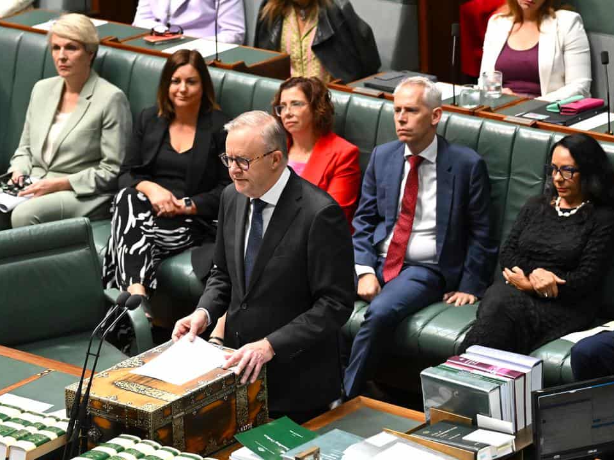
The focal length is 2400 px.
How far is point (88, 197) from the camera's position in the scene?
35.8ft

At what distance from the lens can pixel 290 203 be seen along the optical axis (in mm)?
6726

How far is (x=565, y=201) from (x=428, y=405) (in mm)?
2930

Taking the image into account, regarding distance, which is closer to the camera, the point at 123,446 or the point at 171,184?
the point at 123,446

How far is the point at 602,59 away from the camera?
8.68 m

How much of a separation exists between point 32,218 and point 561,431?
5.38 metres

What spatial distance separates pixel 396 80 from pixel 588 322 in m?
2.37

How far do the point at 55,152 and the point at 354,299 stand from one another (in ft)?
15.0

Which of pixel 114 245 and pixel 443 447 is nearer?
pixel 443 447

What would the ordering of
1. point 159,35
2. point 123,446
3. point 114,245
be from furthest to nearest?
point 159,35, point 114,245, point 123,446

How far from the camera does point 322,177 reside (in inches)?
384

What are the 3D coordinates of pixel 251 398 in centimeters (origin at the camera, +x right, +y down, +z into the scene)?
(-14, 42, 605)

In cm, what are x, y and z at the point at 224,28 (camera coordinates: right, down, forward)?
(-44, -108, 1290)

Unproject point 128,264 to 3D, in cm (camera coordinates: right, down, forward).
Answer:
(-73, 14, 986)

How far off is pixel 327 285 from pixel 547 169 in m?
2.63

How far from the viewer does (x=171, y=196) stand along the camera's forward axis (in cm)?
1013

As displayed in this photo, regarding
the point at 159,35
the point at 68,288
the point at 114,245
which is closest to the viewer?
the point at 68,288

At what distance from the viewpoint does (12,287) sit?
27.2 feet

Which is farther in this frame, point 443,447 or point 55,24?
point 55,24

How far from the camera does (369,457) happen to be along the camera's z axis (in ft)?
17.7

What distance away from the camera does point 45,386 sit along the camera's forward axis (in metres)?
6.81

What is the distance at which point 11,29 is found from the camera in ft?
40.0

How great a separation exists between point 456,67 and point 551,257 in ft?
16.1
